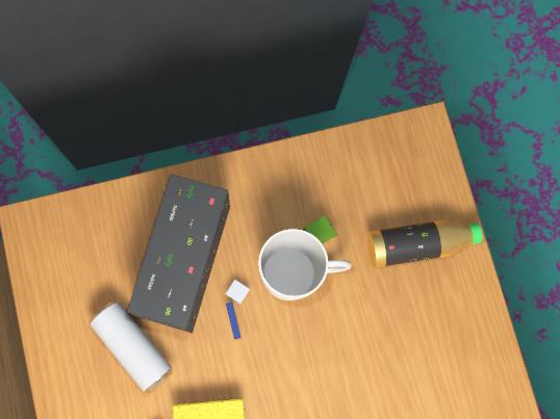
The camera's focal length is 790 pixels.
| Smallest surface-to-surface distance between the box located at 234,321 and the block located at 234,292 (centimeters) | 0.5 cm |
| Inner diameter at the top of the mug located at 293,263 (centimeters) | 8.8 cm |
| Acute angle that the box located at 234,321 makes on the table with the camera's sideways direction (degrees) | 76 degrees |
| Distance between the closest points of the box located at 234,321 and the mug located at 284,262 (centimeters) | 5.3 cm |
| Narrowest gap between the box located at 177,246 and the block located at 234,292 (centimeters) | 3.1 cm |
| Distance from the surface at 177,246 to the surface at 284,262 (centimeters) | 19.6 cm |
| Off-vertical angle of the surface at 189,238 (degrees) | 90 degrees |
